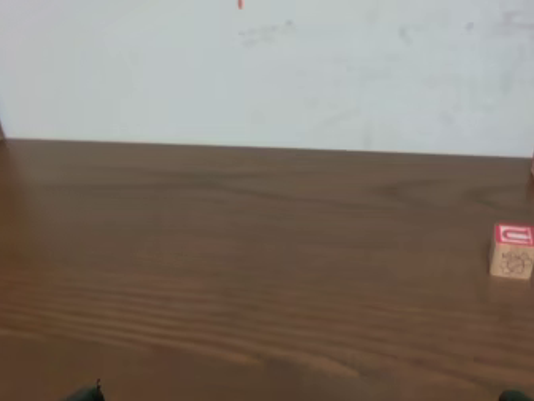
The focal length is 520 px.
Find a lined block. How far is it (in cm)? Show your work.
Location: (512, 249)
Endpoints: (511, 278), (515, 224)
Apparent size = √((515 - 511)² + (278 - 224)²) = 54 px
True size ≈ 4.1 cm
Distance = focal length × true size / apparent size = 520 × 4.1 / 54 = 39.5 cm
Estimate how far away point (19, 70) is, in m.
0.631
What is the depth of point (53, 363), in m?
0.335
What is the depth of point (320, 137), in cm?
61.0
